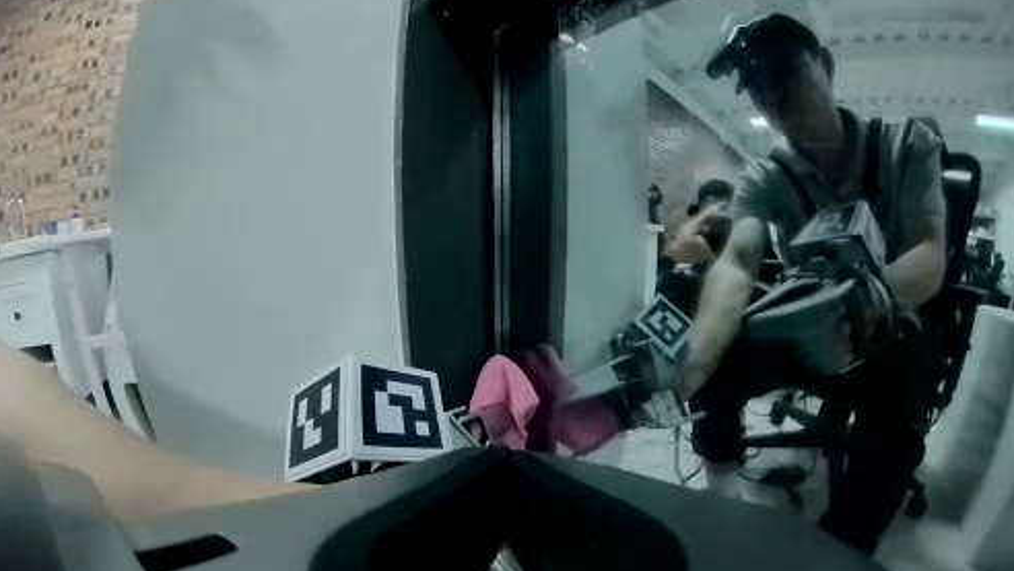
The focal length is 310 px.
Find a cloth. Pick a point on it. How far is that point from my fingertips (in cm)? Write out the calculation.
Where the fingertips would meet: pixel (497, 441), depth ≈ 10.7 cm
Cloth: pixel (503, 398), depth ≈ 29.9 cm
Ahead = object depth - fingertip depth = 29.9 - 10.7 = 19.2 cm
Right of the fingertips ≈ -0.6 cm
Down from the fingertips ≈ 5.0 cm
Total distance = √(ahead² + right² + down²) = √(19.2² + (-0.6)² + 5.0²) = 19.8 cm
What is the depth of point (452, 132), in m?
0.278
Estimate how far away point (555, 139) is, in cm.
35.3
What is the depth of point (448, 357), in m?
0.314
